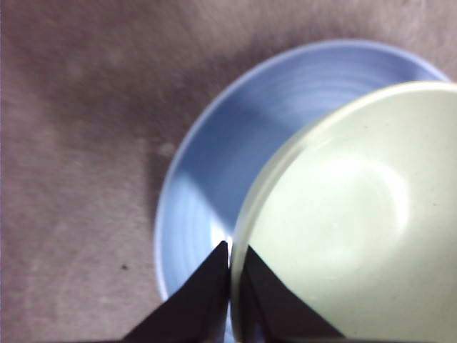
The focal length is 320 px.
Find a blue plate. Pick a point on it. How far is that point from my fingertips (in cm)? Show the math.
Where the fingertips would meet: at (236, 249), depth ~ 12.3 cm
Blue plate: at (302, 83), depth ~ 17.0 cm
Forward = object depth - fingertip depth = 17.0 - 12.3 = 4.7 cm
Right of the fingertips ~ 3.5 cm
Down from the fingertips ~ -7.6 cm
Straight-line distance = sqrt(forward**2 + right**2 + down**2) = sqrt(4.7**2 + 3.5**2 + (-7.6)**2) = 9.6 cm
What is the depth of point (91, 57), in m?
0.163
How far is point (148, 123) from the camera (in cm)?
17.2
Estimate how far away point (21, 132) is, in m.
0.161
